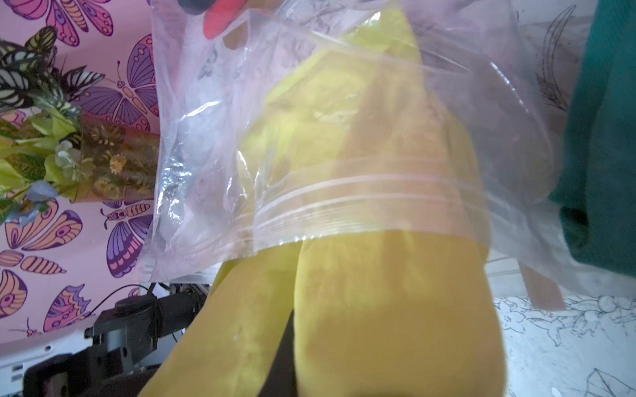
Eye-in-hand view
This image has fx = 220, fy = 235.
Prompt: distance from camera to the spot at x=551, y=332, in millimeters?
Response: 155mm

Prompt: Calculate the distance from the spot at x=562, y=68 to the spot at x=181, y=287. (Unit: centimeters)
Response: 61.0cm

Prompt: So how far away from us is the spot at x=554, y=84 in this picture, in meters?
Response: 0.157m

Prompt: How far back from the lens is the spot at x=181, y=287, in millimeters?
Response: 469mm

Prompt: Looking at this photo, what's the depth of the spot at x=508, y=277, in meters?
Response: 0.169m

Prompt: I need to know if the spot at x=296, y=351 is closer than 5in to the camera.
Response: yes

